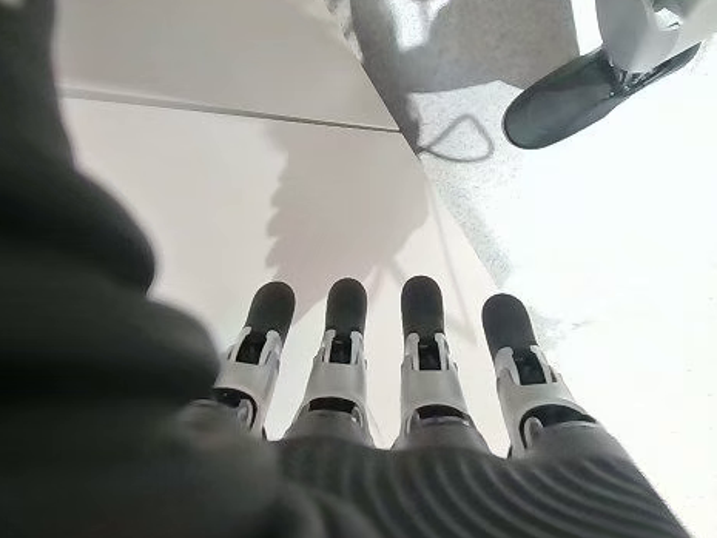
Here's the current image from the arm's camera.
Input: Is it the case that point <275, 107> lies farther from the camera than point <612, 171>?
Output: nope
Input: How far back from the lens is point <606, 199>?
Output: approximately 47.6 centimeters
Input: Distance from camera to point <276, 156>: does it exceed 46 centimeters?
Output: nope
Input: Point <486, 96>: less than 30 centimeters from camera?
Output: nope
Input: Estimate the true distance between point <565, 145> and point <546, 179>.
Output: approximately 3.6 centimeters
Input: Please compute the straight-line distance between point <486, 96> and point <612, 171>.
Output: approximately 14.7 centimeters
Input: Work out how far point <546, 179> is from the camera's viewpoint.
Output: approximately 48.9 centimeters
